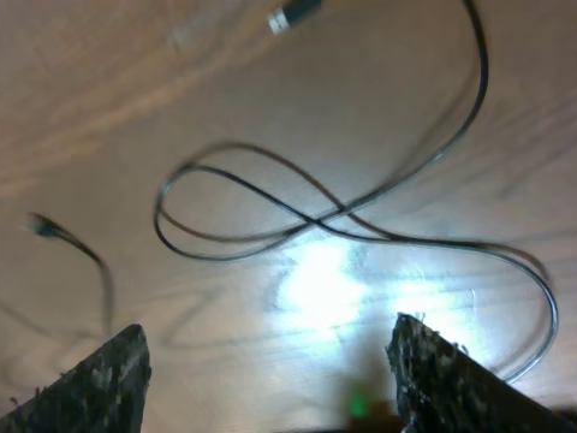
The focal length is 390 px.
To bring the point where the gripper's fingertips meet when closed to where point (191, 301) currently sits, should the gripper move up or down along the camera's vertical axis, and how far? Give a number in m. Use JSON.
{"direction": "down", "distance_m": 0.055}

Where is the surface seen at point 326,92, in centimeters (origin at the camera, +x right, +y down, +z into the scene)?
(2.9, -9.8, 30.9)

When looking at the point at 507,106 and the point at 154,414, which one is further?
the point at 154,414

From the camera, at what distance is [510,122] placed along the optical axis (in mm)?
290

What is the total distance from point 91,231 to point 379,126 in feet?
1.020

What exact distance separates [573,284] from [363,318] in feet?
0.545

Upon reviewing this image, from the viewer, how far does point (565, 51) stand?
26.9cm

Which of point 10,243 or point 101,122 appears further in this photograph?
point 10,243

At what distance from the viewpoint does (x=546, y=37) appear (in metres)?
0.269

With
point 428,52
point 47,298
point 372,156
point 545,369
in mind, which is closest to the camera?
point 428,52

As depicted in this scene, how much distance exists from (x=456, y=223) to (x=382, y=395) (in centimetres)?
19.1

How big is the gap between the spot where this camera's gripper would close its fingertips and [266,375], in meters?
0.353

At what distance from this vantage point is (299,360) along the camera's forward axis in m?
0.402

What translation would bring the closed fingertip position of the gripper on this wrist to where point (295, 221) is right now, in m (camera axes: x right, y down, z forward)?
(0.013, -0.030, 0.257)

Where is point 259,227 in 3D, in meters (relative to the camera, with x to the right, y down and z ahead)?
(-0.028, 0.011, 0.362)

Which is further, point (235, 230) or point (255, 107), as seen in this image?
point (235, 230)

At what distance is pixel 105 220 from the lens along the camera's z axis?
1.305ft

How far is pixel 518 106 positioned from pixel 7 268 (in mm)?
555

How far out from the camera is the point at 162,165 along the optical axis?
36.1cm

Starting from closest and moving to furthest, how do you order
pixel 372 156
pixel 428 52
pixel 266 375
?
pixel 428 52 < pixel 372 156 < pixel 266 375

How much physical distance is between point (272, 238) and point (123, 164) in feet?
0.535

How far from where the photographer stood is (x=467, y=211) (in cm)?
31.7

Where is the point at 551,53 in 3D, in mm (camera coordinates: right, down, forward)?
(175, -109, 271)

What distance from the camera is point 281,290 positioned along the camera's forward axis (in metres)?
0.379

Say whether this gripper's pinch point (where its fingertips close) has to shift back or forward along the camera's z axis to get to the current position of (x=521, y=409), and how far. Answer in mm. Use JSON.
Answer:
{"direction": "back", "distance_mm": 36}

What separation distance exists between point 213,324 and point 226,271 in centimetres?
6.9

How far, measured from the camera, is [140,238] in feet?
1.298
